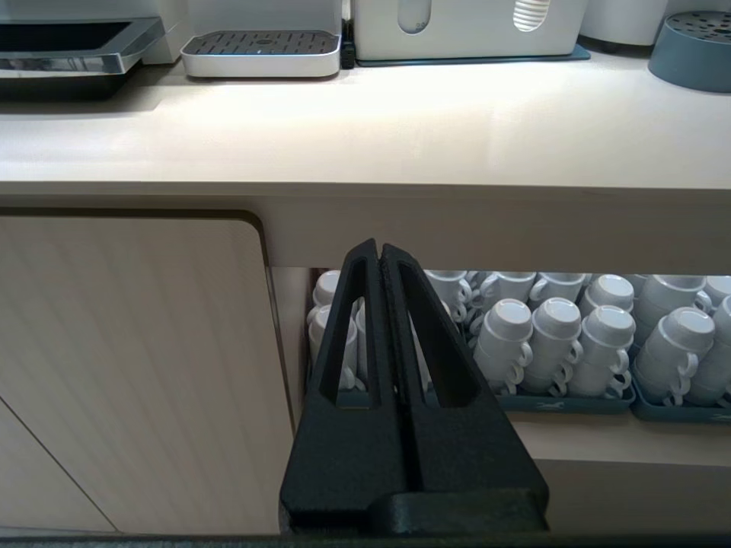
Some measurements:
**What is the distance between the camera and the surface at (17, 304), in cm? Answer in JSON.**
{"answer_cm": 52.9}

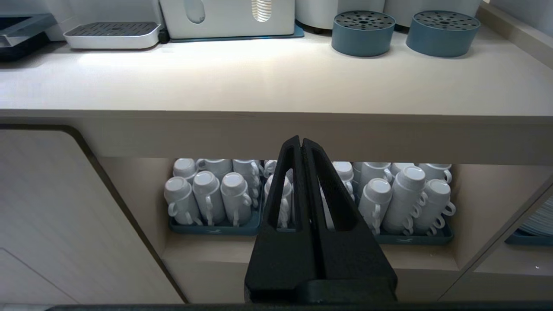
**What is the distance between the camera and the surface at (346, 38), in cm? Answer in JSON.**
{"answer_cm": 54.1}

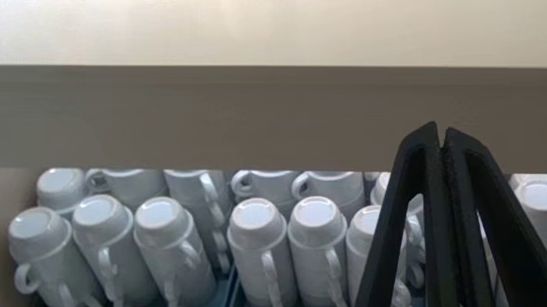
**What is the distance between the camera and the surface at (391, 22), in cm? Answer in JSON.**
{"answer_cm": 44.2}

